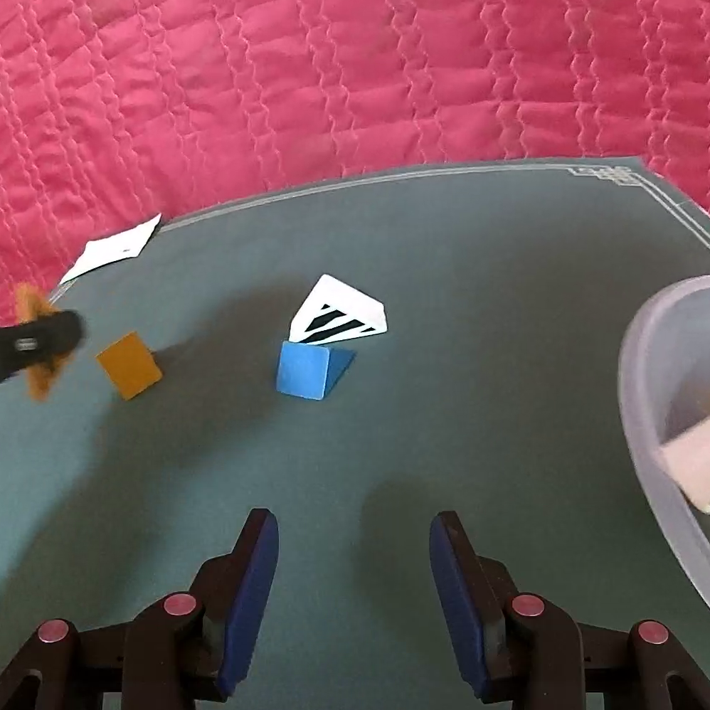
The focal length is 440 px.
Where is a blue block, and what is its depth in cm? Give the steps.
Location: (307, 372)
Opposite edges: (279, 366), (341, 375)
Size in the image = sqrt((341 - 279)^2 + (375 - 366)^2) = 63 px
Physical size: about 3.3 cm
Depth = focal length * physical size / size in the image = 440 * 3.3 / 63 = 23.0 cm
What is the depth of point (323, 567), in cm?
15.9
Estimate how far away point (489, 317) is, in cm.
24.1
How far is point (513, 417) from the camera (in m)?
0.187
